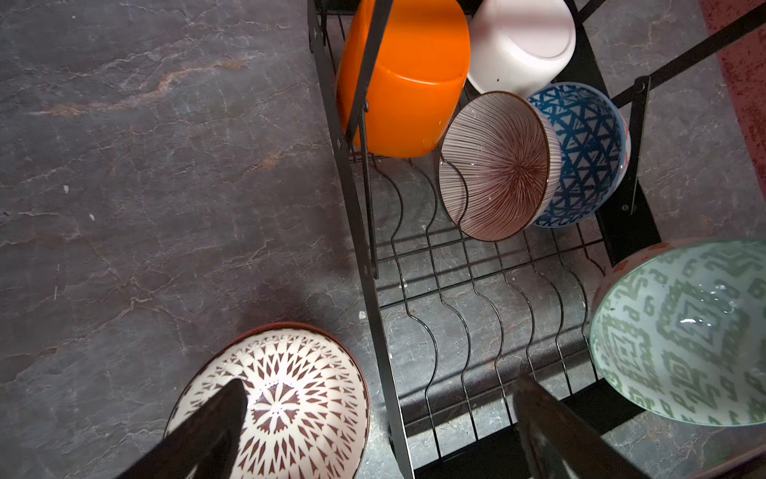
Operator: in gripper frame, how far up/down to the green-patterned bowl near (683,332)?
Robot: Move the gripper 6.0 centimeters down.
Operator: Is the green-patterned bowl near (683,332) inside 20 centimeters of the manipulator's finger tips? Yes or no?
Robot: no
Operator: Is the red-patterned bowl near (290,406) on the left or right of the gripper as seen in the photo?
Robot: Going by the photo, left.
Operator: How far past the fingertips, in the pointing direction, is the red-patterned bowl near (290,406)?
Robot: 6.4 centimeters forward.
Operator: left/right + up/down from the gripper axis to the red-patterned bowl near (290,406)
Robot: It's 6.7 centimeters left and 10.7 centimeters down in the gripper's frame.
